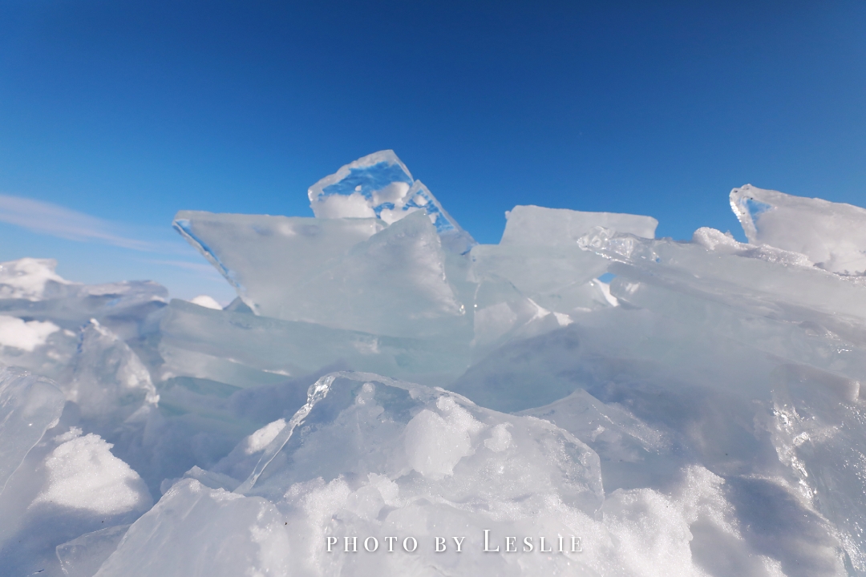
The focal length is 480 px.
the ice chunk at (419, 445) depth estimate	51.6 cm
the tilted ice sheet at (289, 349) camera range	100.8 cm
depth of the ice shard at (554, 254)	116.2 cm
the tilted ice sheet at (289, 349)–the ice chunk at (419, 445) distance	57.1 cm
